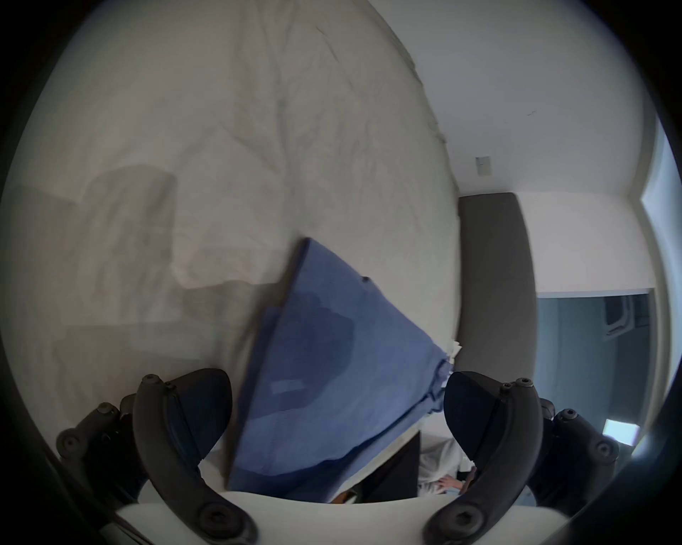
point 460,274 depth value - 111.3cm
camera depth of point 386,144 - 23.9cm
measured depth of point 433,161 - 55.4cm
